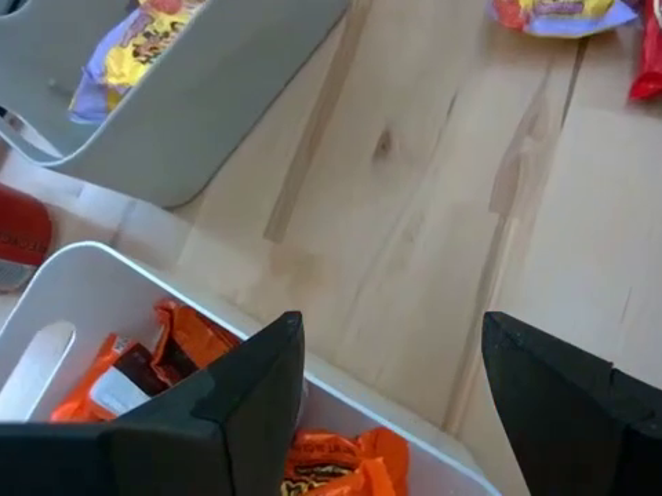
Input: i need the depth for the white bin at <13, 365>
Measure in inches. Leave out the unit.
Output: 7.2
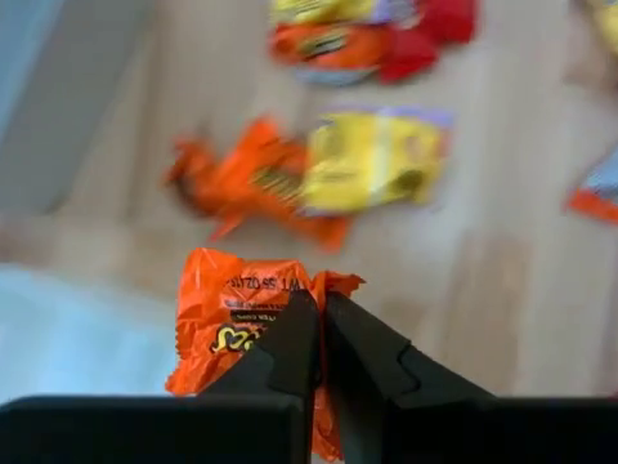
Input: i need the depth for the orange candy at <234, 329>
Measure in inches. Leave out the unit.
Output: 4.0
